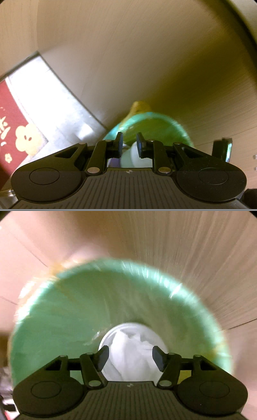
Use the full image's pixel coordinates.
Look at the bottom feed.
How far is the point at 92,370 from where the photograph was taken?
6.8 cm

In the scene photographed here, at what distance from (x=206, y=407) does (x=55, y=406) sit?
6.4cm

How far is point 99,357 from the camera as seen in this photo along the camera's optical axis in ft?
0.324

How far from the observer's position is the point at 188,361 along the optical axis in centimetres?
7.9

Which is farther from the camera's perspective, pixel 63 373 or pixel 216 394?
pixel 63 373

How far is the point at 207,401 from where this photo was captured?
0.035 meters

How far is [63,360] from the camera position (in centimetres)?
7.7

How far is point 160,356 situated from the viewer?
10.6 centimetres

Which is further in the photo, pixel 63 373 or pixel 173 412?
pixel 63 373

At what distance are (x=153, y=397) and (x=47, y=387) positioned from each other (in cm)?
5.4

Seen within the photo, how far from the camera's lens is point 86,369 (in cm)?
7.0

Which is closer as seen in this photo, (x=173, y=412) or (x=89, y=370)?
(x=173, y=412)

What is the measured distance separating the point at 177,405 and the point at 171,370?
2.9 cm

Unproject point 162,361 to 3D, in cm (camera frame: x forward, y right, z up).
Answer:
(9.8, 2.8, -3.6)

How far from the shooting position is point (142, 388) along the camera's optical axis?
0.175 feet

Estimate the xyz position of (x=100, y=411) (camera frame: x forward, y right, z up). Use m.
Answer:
(0.038, -0.012, -0.038)

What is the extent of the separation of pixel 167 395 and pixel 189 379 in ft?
0.056

